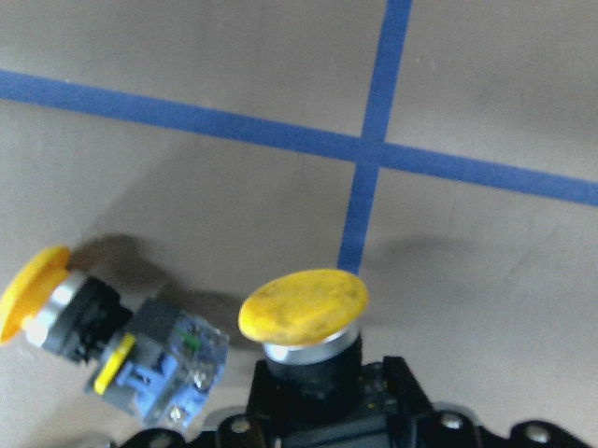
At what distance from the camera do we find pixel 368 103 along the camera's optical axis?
17.6 cm

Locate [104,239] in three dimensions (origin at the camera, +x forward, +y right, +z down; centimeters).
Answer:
(17.7, -8.2, 0.7)

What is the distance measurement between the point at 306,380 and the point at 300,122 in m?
0.099

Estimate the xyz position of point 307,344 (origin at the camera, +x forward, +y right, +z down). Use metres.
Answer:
(0.126, 0.001, 0.036)

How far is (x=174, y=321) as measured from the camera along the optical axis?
0.169 meters

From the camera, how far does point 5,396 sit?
0.613ft

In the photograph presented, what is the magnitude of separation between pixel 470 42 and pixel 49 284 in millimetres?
186

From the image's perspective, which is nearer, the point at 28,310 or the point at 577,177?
the point at 28,310

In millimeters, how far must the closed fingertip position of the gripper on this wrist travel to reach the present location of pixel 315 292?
43

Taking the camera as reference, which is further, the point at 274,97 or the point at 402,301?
the point at 402,301

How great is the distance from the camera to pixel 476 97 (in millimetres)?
179

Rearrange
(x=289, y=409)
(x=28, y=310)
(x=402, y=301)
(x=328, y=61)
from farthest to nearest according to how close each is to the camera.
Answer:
(x=402, y=301) → (x=328, y=61) → (x=28, y=310) → (x=289, y=409)

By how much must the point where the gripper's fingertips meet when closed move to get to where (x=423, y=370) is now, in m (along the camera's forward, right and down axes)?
(0.042, 0.045, 0.010)

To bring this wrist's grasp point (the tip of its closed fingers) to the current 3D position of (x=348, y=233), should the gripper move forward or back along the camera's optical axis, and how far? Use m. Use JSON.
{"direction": "forward", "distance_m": 0.025}

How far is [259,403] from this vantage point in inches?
4.90

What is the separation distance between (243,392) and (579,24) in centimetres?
21.3

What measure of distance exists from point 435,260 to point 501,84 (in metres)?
0.079

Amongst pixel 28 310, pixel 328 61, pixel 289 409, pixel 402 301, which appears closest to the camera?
pixel 289 409

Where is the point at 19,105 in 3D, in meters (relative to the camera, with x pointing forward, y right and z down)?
(0.164, -0.108, -0.045)

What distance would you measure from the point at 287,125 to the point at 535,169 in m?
0.109

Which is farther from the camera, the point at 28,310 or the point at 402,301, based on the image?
the point at 402,301

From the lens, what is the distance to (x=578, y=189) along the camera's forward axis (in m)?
0.191

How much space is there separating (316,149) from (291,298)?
6.7 centimetres

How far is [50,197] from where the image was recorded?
172 mm

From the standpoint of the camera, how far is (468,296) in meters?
0.197

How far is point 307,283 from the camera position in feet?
0.469

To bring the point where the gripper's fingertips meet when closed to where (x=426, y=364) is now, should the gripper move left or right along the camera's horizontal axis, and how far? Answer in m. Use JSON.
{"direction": "right", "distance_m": 0.046}
